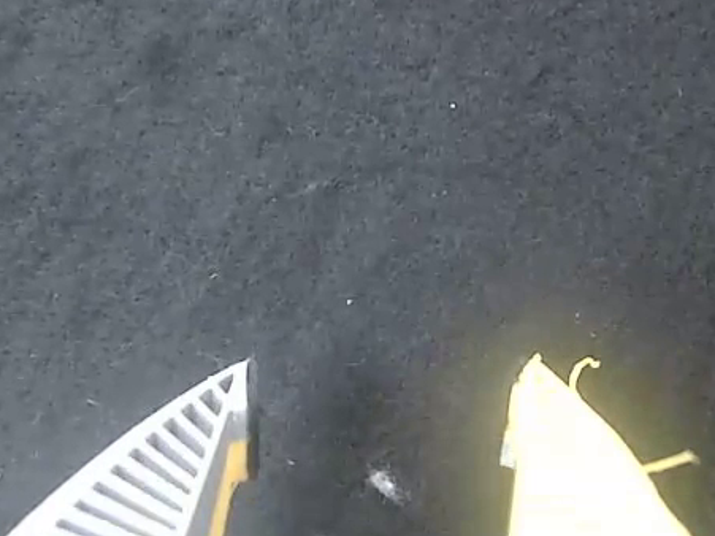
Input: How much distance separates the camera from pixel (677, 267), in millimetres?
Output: ~158 millimetres
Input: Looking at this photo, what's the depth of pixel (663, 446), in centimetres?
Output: ~14.8 centimetres
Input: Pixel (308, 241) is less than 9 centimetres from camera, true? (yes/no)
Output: No
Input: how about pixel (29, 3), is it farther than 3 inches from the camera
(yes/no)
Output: Yes
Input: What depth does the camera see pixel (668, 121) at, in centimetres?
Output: ~16.7 centimetres
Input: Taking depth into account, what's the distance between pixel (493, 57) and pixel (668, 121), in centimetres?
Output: ~4.1 centimetres
